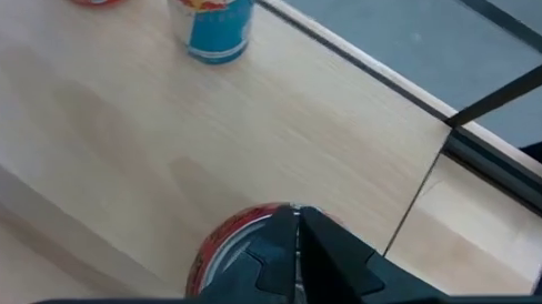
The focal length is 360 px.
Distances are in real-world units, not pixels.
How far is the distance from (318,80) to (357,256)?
0.660 ft

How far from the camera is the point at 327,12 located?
1.34 meters

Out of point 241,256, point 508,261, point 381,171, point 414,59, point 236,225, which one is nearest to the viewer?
point 241,256

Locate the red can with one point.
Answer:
(210,249)

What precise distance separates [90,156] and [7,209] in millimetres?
91

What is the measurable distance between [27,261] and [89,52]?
15.4 centimetres

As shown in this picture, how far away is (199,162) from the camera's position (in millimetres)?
236

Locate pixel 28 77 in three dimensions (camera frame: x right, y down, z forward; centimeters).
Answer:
(-16.3, -5.0, 24.1)

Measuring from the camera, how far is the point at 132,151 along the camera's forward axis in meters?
0.23

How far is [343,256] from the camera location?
7.2cm

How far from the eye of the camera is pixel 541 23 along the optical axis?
55.31 inches

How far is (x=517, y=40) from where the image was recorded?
4.506 feet

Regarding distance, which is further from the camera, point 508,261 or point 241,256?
point 508,261

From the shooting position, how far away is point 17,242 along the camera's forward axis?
255 mm

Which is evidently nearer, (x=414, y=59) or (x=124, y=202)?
(x=124, y=202)

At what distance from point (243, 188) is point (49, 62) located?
0.16 m

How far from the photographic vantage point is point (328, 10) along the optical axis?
1.34 meters

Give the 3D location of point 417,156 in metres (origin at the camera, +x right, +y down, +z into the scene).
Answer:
(0.102, 0.004, 0.252)
